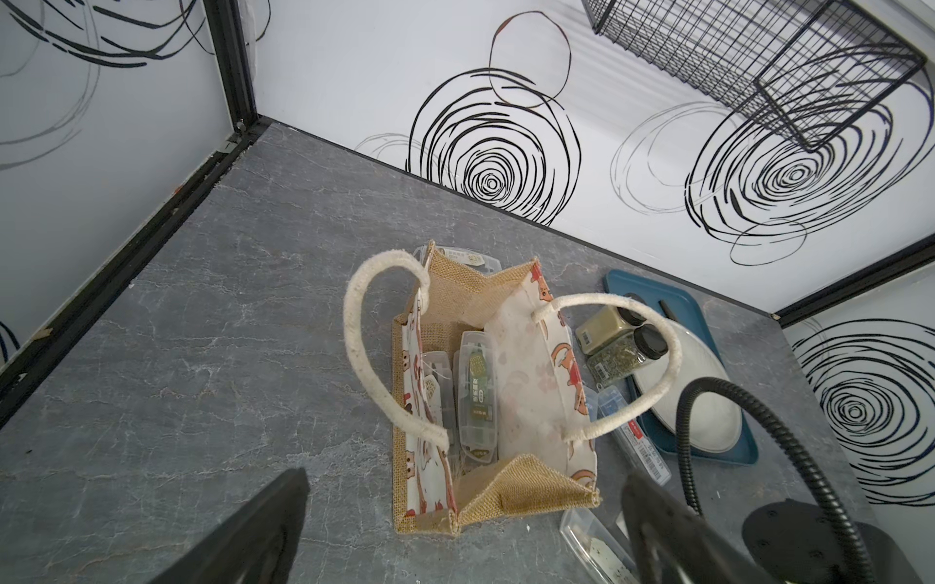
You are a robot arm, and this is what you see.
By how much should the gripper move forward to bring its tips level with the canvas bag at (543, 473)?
Approximately 9.7 cm

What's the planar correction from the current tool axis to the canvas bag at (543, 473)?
Right by 5.8 cm and down by 13.0 cm

